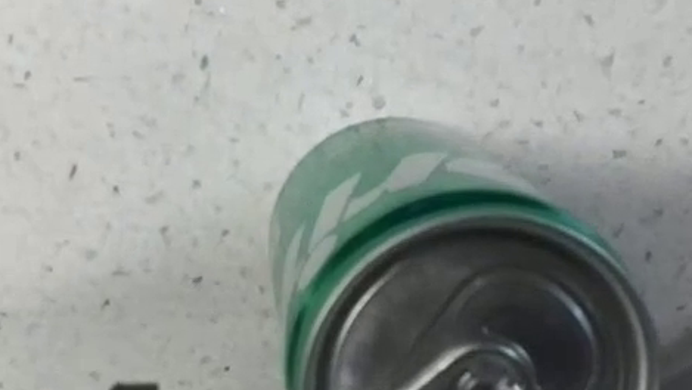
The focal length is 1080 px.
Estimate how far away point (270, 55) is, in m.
0.25
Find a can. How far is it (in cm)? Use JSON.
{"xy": [469, 339], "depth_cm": 17.2}
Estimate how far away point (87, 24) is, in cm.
24.9
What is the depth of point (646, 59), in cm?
25.3
